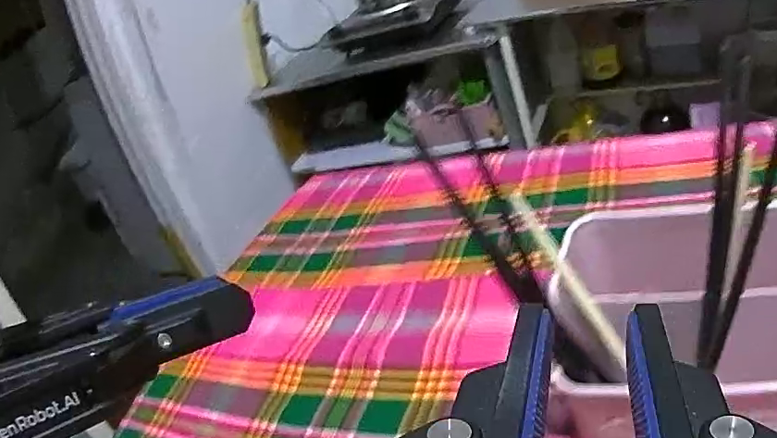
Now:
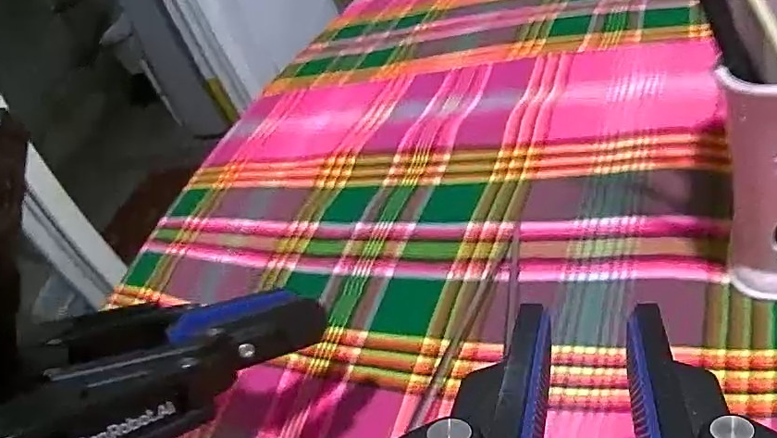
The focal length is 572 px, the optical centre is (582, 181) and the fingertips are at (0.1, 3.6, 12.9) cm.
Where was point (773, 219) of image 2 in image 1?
out of view
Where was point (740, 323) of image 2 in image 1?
out of view
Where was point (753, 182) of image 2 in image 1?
[592, 437]
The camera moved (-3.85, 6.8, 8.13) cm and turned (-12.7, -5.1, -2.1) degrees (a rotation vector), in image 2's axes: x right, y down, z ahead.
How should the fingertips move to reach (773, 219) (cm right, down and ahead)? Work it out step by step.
Same point in image 1: out of view, so can't triangulate
Estimated depth: about 21.9 cm
Right of the camera: about 7.6 cm
Down from the camera: about 1.5 cm
From the fingertips = (right, down, depth) - fingertips = (7.6, 1.5, 21.9) - (0.1, 3.6, 12.9) = (7.5, -2.1, 9.0) cm
Would closing now pinch that exact spot? no
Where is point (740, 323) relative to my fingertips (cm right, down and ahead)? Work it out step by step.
Same point in image 1: out of view, so can't triangulate
Estimated depth: about 23.8 cm
Right of the camera: about 6.9 cm
Down from the camera: about 6.2 cm
From the fingertips = (right, down, depth) - fingertips = (6.9, 6.2, 23.8) - (0.1, 3.6, 12.9) = (6.8, 2.6, 10.9) cm
Would closing now pinch that exact spot? no
